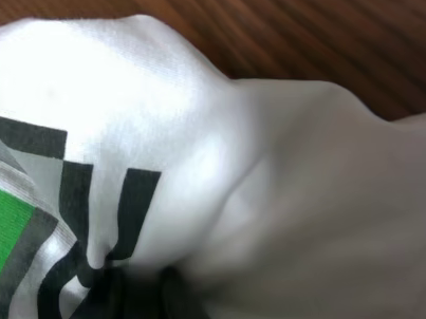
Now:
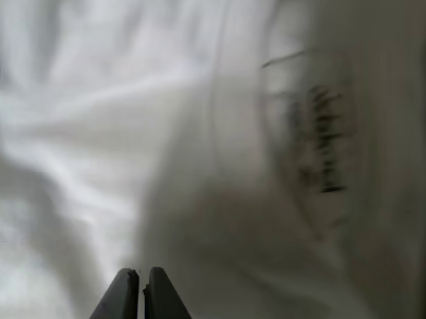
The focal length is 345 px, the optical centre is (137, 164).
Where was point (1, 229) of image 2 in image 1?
out of view
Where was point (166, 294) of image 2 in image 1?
on the gripper
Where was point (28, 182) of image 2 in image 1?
out of view
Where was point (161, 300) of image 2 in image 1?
on the gripper
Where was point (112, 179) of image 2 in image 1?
out of view
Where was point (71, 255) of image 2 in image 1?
out of view
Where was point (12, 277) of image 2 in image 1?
out of view
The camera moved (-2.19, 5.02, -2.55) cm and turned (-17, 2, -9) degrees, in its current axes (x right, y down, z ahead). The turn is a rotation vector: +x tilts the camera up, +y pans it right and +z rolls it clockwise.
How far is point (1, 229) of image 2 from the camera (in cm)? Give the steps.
Match in image 1: out of view, so can't triangulate
Depth by eye ≈ 16.1 cm
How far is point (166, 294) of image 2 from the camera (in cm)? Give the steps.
Match in image 1: it moves with the camera, so can't triangulate
Depth by eye ≈ 7.7 cm
